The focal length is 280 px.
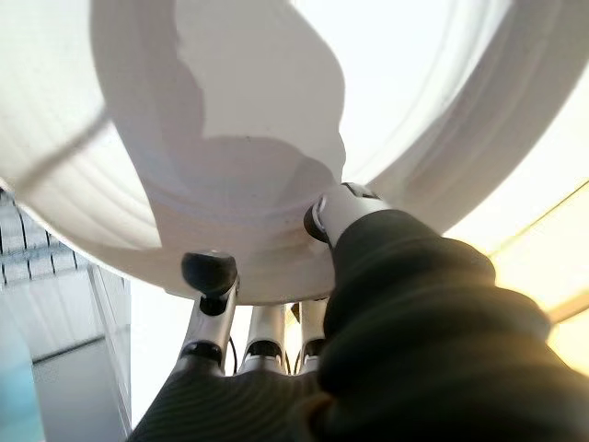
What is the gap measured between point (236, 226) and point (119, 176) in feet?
0.170

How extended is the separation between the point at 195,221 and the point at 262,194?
0.032m

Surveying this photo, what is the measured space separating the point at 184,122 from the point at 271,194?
0.048 m

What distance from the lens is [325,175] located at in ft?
0.415

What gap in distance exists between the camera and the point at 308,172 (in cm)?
12.7

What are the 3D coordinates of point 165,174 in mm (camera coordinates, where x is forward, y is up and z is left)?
(122, 22, 54)

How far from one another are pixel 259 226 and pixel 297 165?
33 mm

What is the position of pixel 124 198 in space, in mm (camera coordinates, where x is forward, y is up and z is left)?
(115, 10, 67)

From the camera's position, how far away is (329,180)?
4.98 inches

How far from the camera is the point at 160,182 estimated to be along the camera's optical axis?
122 mm

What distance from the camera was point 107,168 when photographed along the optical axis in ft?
0.369

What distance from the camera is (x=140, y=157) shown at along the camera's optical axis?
0.387 feet

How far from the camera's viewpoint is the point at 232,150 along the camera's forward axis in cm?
12.4

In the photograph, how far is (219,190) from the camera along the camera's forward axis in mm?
127

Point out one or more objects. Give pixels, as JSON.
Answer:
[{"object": "round white plate", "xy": [277, 129]}]
